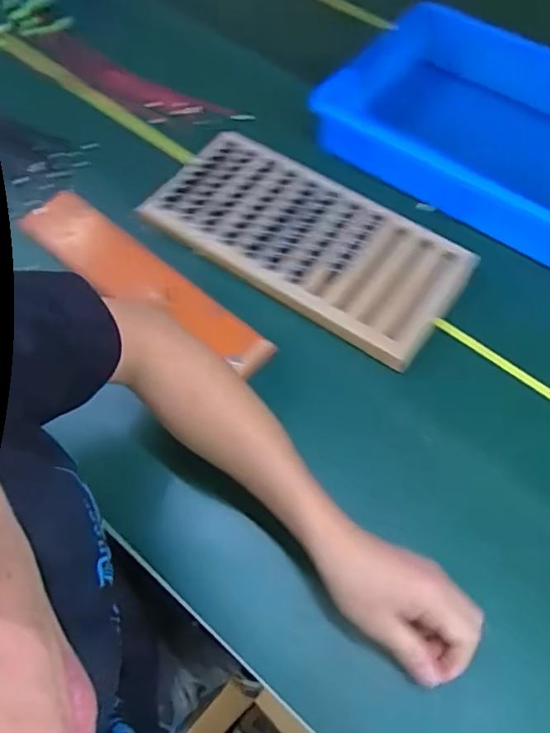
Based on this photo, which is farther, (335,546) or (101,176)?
(101,176)

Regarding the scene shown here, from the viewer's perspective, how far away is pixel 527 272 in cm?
69.9

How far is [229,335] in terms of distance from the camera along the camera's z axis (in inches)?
23.53

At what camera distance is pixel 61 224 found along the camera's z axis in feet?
2.148

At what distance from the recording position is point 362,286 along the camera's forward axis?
2.036 feet

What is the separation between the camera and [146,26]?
845mm

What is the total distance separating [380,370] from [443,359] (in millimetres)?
71

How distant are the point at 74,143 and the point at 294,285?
0.358 meters

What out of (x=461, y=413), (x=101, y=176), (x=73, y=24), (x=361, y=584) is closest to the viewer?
(x=361, y=584)

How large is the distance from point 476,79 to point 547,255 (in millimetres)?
309

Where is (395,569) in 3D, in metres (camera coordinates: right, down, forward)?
(0.093, 0.156, 0.438)

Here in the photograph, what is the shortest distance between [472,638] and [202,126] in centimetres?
65.2

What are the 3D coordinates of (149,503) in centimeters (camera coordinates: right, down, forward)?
(-11.9, 12.9, 53.8)

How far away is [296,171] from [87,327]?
1.197 feet

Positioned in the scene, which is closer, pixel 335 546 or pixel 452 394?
pixel 335 546

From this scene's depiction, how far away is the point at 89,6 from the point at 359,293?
2.020 ft

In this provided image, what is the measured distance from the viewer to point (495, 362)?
60.5 centimetres

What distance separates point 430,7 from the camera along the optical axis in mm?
772

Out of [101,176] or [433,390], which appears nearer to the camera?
[433,390]

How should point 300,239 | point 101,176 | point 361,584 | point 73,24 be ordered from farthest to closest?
point 73,24, point 101,176, point 300,239, point 361,584

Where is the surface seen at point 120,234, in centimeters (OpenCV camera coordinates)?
(-17.7, -15.0, 65.1)

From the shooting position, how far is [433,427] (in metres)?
0.570

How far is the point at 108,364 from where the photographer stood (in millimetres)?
428
